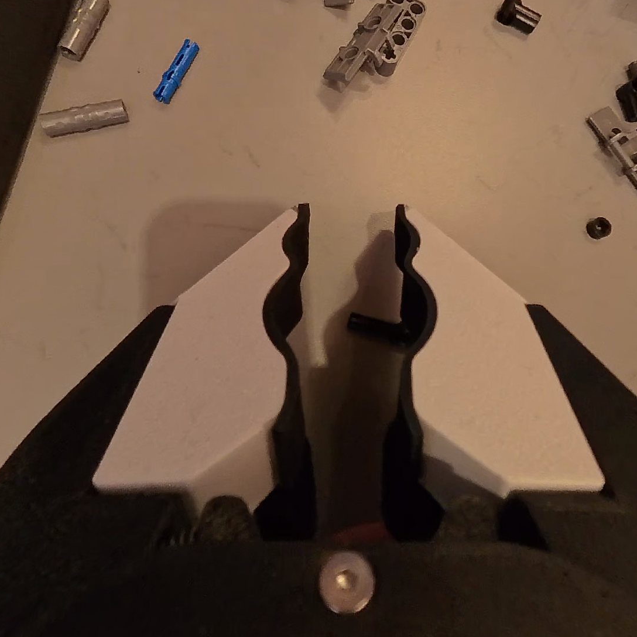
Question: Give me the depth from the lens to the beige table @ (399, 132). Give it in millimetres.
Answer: Estimated at 161 mm.

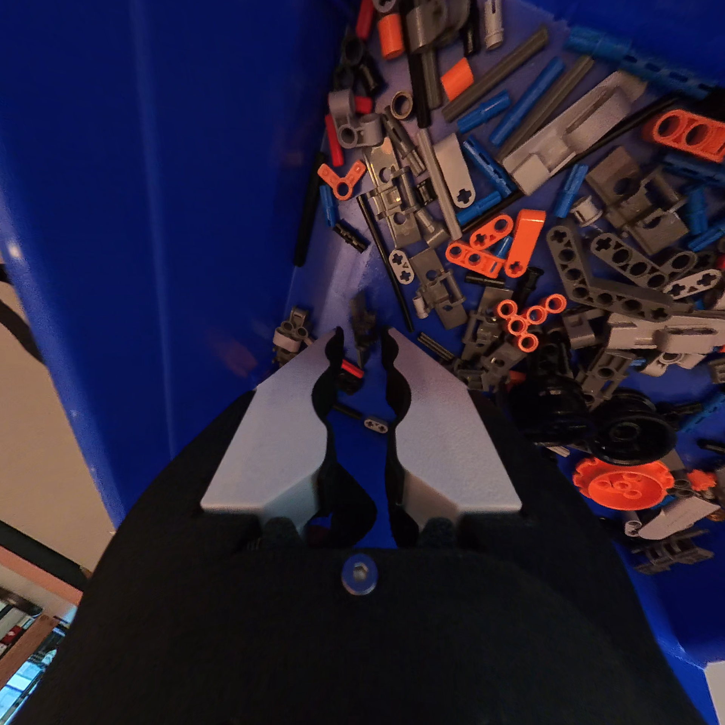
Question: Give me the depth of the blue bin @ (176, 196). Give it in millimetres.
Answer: Estimated at 73 mm.

